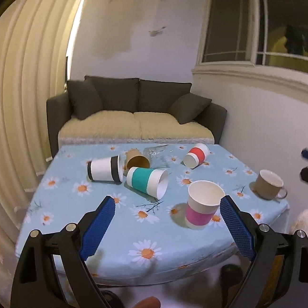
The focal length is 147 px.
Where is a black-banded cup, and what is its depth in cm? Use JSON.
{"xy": [105, 169], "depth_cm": 35.1}
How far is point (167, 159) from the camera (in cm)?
55.2
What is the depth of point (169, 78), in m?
1.463
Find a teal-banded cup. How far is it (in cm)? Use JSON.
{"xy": [147, 182], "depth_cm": 33.4}
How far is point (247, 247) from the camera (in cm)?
6.5
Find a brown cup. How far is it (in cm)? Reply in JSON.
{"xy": [137, 160], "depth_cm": 41.2}
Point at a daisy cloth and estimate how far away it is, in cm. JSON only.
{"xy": [73, 189], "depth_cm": 32.2}
